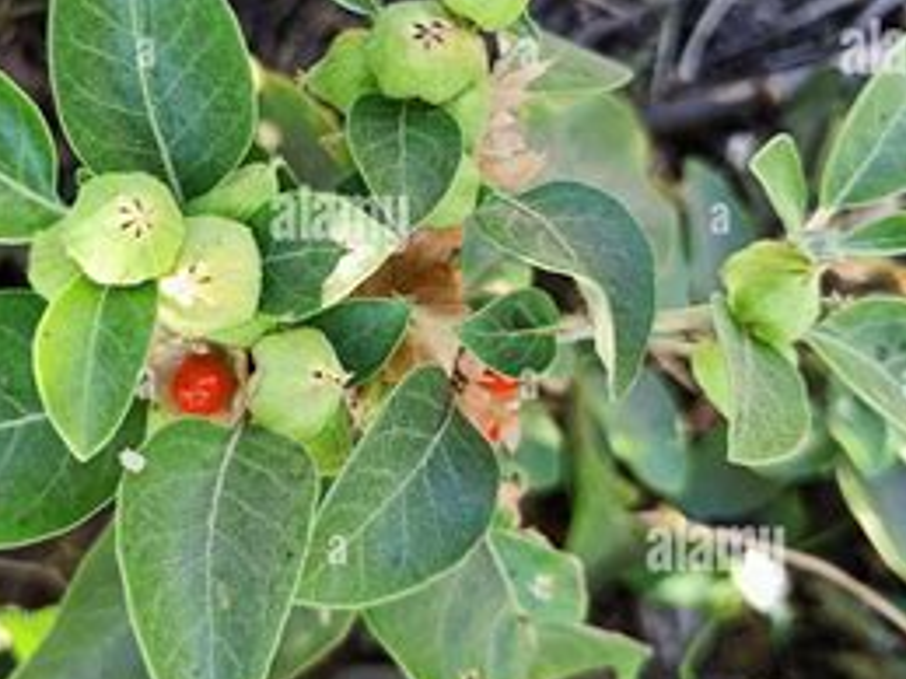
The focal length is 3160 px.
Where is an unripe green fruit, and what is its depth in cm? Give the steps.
Position in the image: (124, 229)
Opposite edges: (64, 232), (183, 222)
Size in pixels = √((183 - 64)² + (232 - 222)²) = 119 px
True size ≈ 1.4 cm
Distance from the camera = focal length × true size / size in pixels = 3160 × 1.4 / 119 = 37.2 cm
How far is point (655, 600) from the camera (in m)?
0.57
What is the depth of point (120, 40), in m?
0.40
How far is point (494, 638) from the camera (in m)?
0.49
